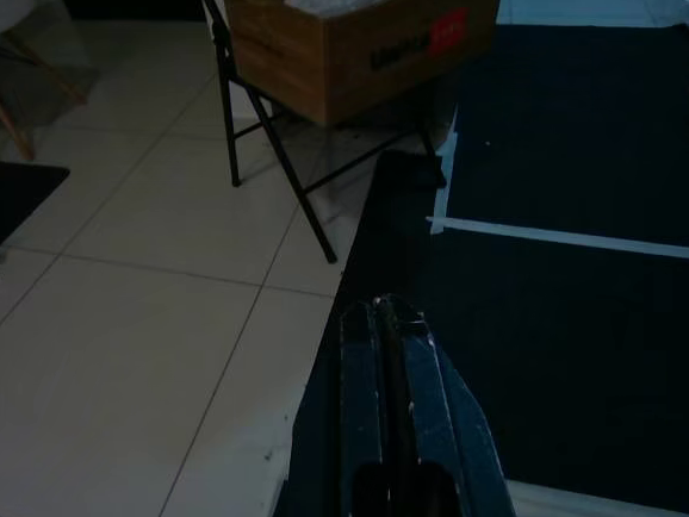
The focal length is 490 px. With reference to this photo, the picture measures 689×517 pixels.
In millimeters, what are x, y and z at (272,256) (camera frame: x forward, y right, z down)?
(1208, -176, -5)

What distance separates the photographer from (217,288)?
114.8 centimetres

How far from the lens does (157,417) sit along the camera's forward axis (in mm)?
944

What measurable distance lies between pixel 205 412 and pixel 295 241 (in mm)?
476

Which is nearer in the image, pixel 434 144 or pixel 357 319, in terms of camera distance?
pixel 357 319

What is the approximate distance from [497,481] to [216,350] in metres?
1.02

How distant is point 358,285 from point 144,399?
505 mm

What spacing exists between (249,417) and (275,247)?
448mm

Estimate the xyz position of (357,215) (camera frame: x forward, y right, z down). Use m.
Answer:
(1.292, 0.035, -0.116)

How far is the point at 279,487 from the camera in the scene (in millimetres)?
842

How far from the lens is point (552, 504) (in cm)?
79.3

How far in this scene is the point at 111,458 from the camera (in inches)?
35.43

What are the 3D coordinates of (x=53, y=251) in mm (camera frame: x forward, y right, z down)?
(1265, -758, -17)

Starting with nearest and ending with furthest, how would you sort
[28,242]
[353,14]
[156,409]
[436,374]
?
[436,374] → [353,14] → [156,409] → [28,242]

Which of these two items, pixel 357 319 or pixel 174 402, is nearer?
pixel 357 319

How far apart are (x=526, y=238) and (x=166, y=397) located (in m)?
0.89

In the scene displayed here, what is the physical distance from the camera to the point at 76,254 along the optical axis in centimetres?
125.4

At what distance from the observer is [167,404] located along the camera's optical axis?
3.146 ft

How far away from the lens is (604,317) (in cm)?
101.9

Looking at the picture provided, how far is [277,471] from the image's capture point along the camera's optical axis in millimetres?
861

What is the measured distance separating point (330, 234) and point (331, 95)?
1.589ft

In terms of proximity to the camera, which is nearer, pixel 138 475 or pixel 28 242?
pixel 138 475

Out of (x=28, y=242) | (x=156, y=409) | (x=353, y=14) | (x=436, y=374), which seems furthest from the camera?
(x=28, y=242)
